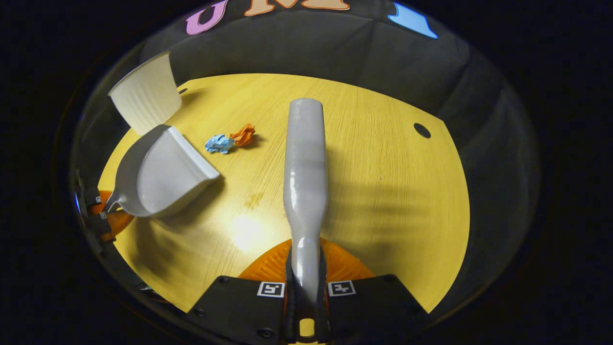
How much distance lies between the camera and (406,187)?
21.2cm

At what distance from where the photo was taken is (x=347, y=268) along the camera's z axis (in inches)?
3.15

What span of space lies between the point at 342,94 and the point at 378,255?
375 mm

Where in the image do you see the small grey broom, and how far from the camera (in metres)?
(305, 163), 0.109 metres

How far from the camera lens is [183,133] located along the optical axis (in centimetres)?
26.2

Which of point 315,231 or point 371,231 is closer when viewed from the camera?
point 315,231

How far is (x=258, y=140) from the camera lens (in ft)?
0.81

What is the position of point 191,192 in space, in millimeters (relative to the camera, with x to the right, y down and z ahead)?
(-166, 28, 187)

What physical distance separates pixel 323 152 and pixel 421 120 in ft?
1.25

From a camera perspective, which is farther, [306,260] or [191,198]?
[191,198]

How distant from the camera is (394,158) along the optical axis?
0.24m

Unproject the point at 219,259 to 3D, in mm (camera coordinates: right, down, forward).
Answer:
(-111, 123, 151)

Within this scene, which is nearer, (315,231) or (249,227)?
(315,231)

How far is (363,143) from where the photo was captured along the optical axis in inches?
9.86

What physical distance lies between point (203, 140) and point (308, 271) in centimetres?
29.3

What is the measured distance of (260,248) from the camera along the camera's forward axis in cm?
16.4

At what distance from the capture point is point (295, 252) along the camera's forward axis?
0.291ft

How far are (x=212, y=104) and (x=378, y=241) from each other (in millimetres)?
457
